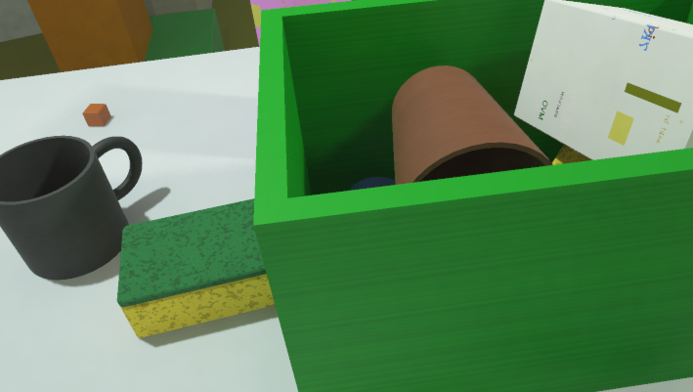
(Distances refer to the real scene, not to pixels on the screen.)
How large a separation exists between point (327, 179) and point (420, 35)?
0.133 meters

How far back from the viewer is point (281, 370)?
362 mm

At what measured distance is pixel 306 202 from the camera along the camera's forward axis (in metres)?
0.224

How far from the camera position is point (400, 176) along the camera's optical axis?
0.302 metres

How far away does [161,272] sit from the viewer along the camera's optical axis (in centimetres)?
38.0

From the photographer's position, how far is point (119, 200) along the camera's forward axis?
50.4 centimetres

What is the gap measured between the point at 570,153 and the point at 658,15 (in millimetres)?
114

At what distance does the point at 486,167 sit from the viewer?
362 millimetres

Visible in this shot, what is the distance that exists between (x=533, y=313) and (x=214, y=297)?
0.209 meters

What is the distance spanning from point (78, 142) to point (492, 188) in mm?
343

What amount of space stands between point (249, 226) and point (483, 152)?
170 millimetres

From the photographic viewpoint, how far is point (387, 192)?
0.225 m

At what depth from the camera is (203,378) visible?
1.191 ft

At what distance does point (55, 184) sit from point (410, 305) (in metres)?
0.344

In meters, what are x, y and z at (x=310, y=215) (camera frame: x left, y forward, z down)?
(0.014, 0.218, 0.008)

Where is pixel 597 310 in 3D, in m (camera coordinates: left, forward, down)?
(-0.125, 0.277, 0.057)

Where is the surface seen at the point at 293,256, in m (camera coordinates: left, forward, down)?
(0.021, 0.230, 0.024)

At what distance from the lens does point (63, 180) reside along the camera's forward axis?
0.471m
